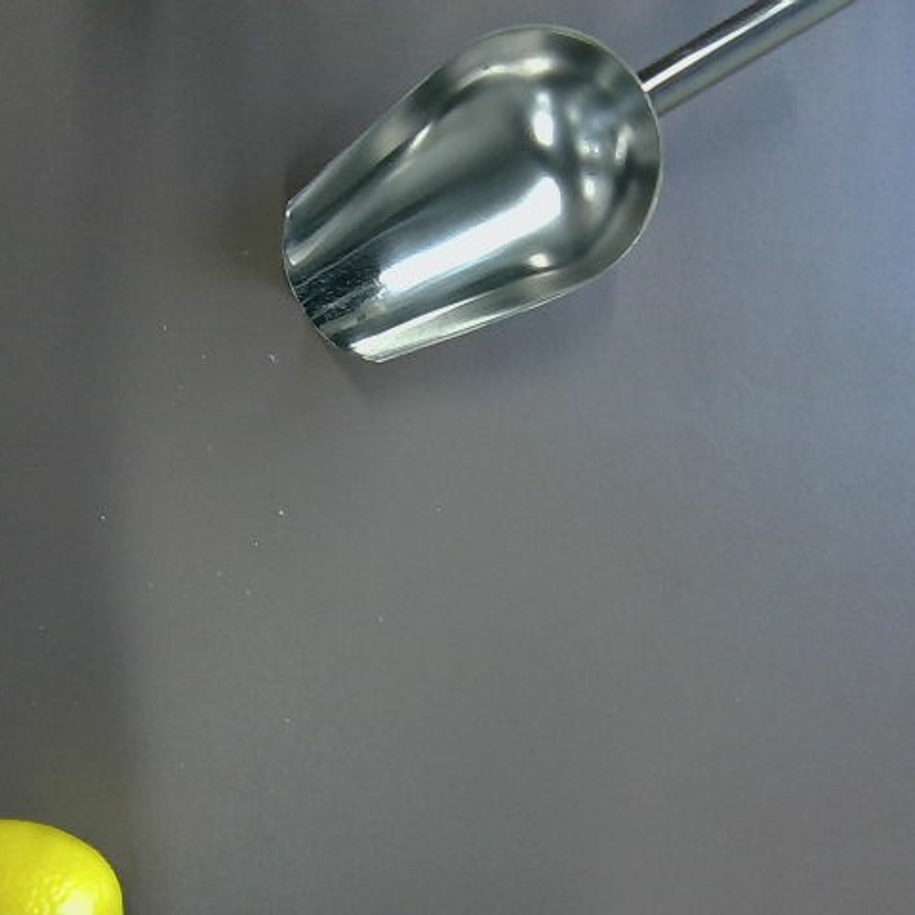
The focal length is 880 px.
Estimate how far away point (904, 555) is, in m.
0.39
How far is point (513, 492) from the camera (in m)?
0.37
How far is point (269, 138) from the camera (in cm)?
34.9
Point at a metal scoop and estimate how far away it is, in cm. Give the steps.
Pixel: (481, 193)
Opposite edges: (477, 42), (642, 232)
Span in the image = sqrt((642 - 477)^2 + (232 - 42)^2) = 252 px
Real span ≈ 9.2 cm
Depth = focal length * real span / span in the image = 880 * 9.2 / 252 = 32.1 cm
